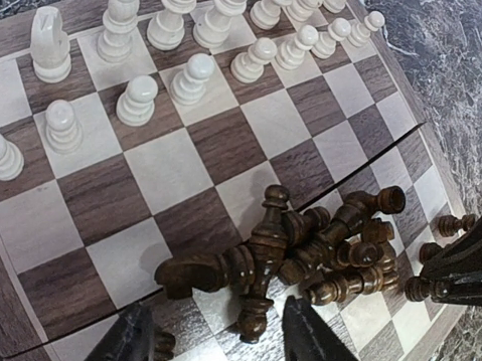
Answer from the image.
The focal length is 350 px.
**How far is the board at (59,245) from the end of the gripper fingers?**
About 0.069 m straight-line.

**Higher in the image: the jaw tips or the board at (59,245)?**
In the image, the board at (59,245) appears higher than the jaw tips.

